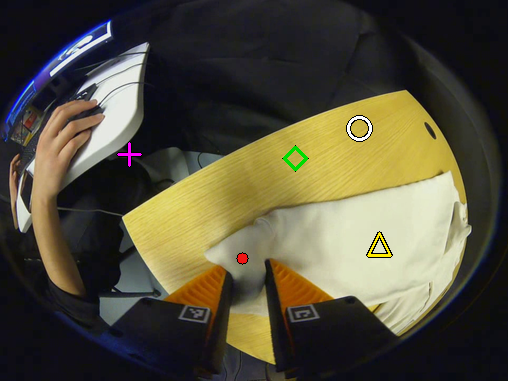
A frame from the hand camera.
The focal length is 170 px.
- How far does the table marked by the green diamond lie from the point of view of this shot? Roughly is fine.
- About 16 cm
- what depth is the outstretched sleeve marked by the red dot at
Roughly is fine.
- About 13 cm
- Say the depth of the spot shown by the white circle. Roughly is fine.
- About 18 cm
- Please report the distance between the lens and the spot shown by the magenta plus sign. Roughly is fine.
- About 58 cm
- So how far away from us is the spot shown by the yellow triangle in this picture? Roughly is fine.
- About 14 cm
